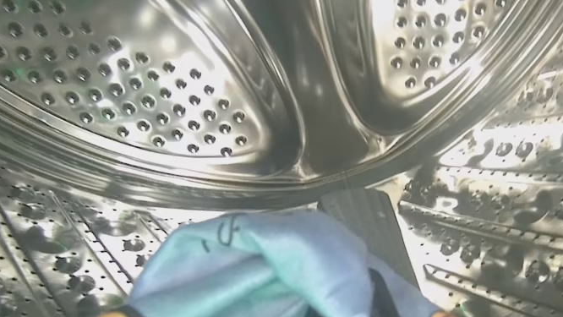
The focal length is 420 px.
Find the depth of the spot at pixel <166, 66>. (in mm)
Roughly 345 mm.
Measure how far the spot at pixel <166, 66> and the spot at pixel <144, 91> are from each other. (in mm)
Roughly 26 mm.
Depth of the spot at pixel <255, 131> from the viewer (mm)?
Roughly 369 mm.
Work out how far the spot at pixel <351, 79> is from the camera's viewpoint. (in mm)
Roughly 335 mm.
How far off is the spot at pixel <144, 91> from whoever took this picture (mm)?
Roughly 351 mm.
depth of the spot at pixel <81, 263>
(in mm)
Roughly 297 mm.
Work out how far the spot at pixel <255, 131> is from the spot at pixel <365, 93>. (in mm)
Roughly 99 mm.
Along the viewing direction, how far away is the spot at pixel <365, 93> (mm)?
Roughly 341 mm.
